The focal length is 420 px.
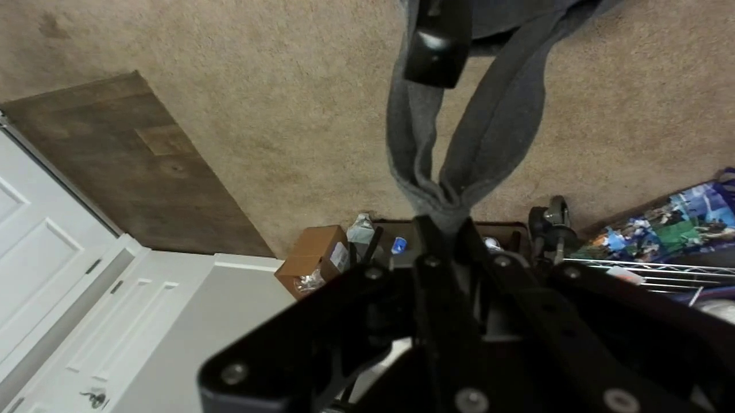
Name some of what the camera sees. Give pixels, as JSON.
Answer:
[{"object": "straps", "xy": [500, 120]}]

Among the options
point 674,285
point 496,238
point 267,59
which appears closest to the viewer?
point 674,285

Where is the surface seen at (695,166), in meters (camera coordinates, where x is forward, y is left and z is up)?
(1.122, -0.866, 0.110)

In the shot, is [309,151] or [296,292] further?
[296,292]

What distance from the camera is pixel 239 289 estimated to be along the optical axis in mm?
2352

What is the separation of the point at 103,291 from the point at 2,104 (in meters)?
1.19

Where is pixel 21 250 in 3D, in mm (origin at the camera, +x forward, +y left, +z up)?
(2305, 1908, -239)

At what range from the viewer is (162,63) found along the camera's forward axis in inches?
61.68

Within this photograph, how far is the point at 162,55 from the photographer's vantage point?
60.52 inches

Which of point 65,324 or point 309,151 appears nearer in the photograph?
point 309,151

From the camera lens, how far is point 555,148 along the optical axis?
123.8cm

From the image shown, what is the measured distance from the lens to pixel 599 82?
106.1cm

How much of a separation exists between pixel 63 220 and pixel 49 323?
594mm

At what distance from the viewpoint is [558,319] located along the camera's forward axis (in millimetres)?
93

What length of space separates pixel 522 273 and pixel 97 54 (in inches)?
78.44

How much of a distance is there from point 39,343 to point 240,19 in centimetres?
221.9

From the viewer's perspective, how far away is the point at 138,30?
4.882ft

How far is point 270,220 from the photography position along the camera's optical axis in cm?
209.2
